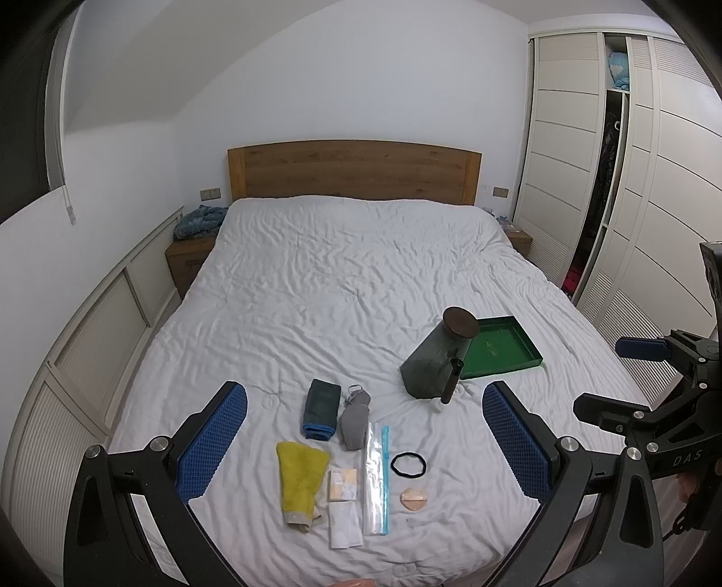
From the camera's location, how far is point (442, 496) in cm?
46.9

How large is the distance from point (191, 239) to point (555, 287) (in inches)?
91.29

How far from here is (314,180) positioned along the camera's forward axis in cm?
184.4

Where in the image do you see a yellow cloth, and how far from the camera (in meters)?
[300, 479], 0.464 meters

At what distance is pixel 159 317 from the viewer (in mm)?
1515

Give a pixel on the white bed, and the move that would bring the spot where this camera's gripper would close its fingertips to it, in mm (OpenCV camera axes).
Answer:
(352, 280), offset (-41, -133, 979)

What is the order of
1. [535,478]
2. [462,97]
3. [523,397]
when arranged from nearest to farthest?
[535,478] < [523,397] < [462,97]

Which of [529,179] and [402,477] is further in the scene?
[529,179]

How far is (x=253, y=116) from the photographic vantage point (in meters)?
1.52

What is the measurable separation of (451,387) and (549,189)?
203.2 cm

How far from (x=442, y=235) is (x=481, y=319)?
0.73m

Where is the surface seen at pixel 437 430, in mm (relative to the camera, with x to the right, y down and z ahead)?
(179, 300, 601)

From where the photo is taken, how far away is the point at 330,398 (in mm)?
607

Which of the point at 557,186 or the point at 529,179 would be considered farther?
the point at 529,179

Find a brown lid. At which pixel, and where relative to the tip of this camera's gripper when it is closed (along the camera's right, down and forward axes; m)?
(460, 323), offset (0.219, 0.006, 0.470)

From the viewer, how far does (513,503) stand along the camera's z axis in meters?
0.43

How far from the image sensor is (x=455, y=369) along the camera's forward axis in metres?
0.59

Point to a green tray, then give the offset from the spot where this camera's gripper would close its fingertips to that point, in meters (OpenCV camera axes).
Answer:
(499, 347), offset (0.451, 0.107, 0.706)

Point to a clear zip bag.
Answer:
(376, 479)

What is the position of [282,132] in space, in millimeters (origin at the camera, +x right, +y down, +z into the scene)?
(-569, -1218, 1647)

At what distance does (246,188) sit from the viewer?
1785mm

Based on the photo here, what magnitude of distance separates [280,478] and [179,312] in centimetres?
74.1

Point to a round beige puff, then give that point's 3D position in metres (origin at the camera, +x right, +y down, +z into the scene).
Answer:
(414, 498), at (0.107, 0.400, 0.469)
